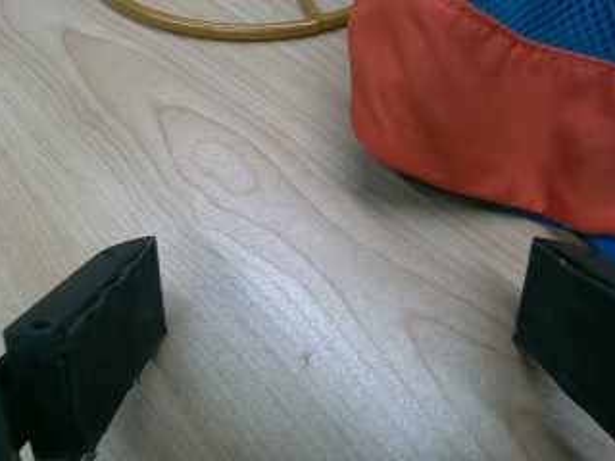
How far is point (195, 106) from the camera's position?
132 millimetres

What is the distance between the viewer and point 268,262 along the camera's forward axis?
106 mm

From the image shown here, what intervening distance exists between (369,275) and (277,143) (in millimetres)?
49

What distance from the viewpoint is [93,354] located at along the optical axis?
62mm

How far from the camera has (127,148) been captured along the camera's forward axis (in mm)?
124

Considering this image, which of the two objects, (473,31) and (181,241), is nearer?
(473,31)

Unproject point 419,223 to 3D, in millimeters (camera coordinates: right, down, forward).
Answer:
(30, -2, 112)

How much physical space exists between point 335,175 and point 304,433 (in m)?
0.07

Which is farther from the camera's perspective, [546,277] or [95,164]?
[95,164]

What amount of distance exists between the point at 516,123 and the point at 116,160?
107mm

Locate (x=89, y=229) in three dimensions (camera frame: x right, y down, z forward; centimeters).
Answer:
(-5.8, 0.0, 11.1)

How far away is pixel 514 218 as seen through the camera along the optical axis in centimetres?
11.3

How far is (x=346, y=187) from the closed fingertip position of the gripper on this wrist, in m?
0.02

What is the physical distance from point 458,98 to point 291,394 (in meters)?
0.08

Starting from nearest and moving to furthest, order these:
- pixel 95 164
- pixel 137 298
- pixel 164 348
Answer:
pixel 137 298, pixel 164 348, pixel 95 164

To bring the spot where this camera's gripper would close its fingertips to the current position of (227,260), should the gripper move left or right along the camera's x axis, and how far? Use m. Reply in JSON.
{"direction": "left", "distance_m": 0.028}

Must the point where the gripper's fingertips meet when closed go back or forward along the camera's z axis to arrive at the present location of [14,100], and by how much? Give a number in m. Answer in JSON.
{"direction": "forward", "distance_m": 0.021}

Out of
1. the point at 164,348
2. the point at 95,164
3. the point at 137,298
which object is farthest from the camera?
the point at 95,164

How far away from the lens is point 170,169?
12.0 centimetres

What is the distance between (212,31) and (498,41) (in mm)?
98

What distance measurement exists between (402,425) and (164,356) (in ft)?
0.18

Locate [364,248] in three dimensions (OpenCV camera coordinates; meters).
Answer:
(0.015, 0.005, 0.108)

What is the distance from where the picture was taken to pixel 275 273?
0.344 feet

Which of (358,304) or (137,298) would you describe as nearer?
(137,298)

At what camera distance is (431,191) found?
117 millimetres

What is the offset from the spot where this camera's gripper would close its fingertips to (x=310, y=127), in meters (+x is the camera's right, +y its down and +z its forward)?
(-0.007, -0.038, 0.015)

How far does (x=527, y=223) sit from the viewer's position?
11.2 centimetres
